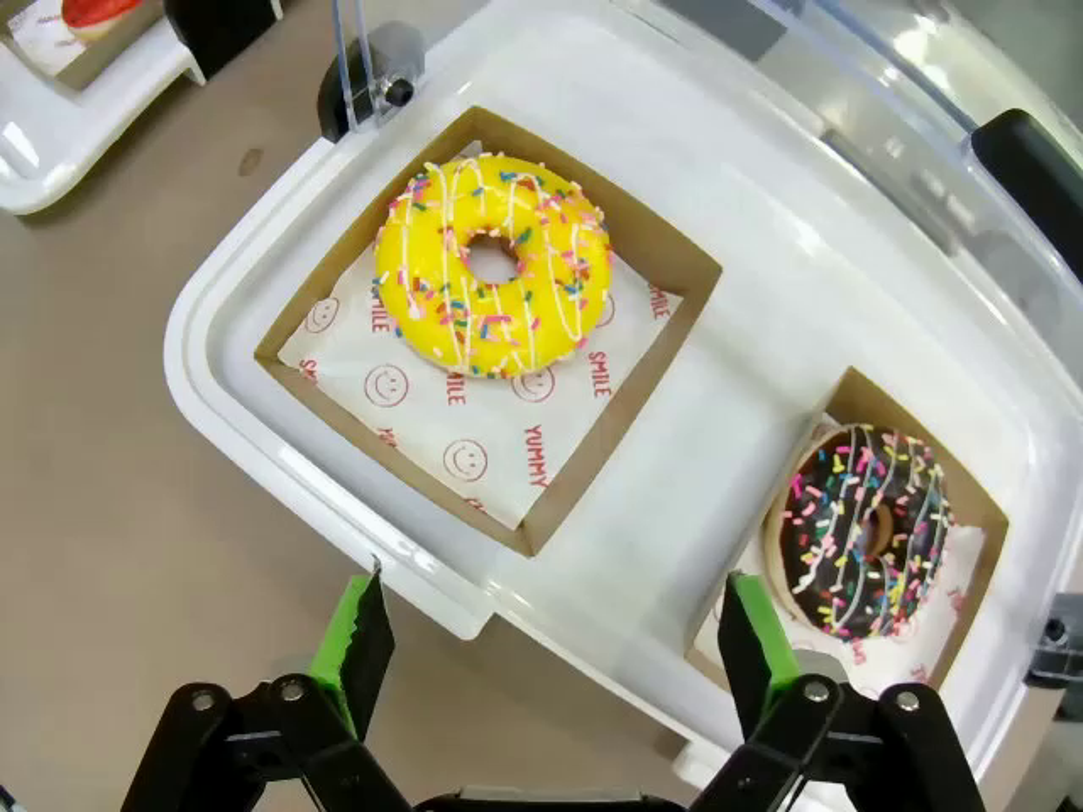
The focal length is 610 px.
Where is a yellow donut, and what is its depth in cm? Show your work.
Location: (476, 329)
Edges: (377, 261), (610, 270)
Apparent size = sqrt((610 - 377)^2 + (270 - 261)^2) = 233 px
True size: about 9.0 cm
Distance from the camera = focal length * true size / apparent size = 610 * 9.0 / 233 = 23.6 cm
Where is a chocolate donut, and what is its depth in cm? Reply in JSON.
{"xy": [858, 523], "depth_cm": 22.0}
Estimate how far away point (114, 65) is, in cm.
25.1
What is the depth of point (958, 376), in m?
0.29
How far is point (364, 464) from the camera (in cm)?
22.9
